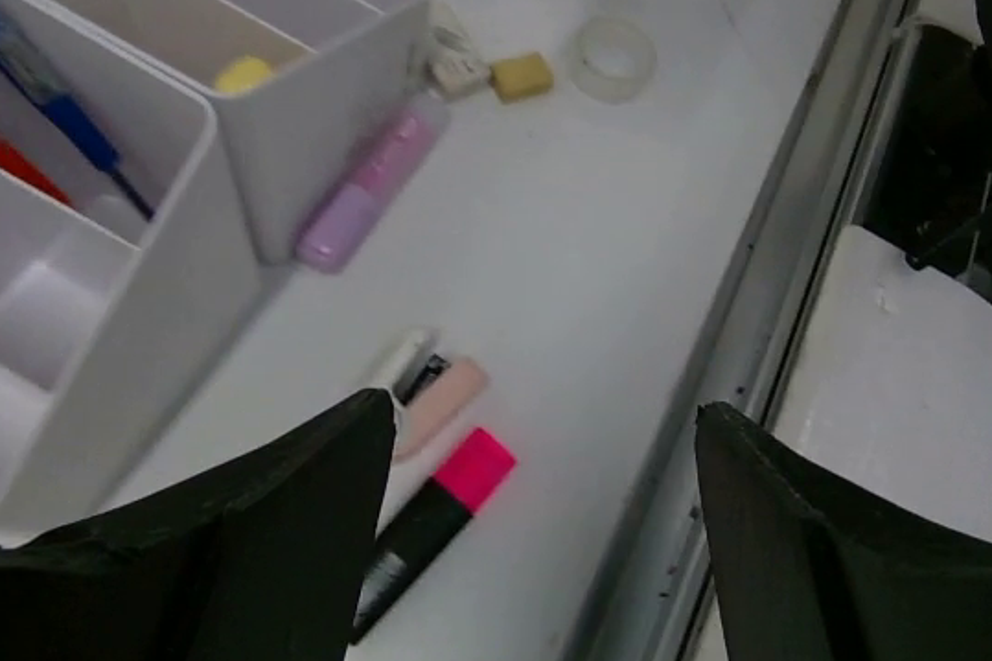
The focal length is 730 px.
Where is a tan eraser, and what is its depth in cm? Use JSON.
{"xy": [521, 76], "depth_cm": 41.7}
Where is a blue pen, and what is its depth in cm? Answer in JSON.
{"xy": [6, 46], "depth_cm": 24.1}
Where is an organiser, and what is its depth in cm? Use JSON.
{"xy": [357, 39], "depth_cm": 29.6}
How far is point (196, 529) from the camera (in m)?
0.077
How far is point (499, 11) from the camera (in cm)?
44.5
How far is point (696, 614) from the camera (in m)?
0.352
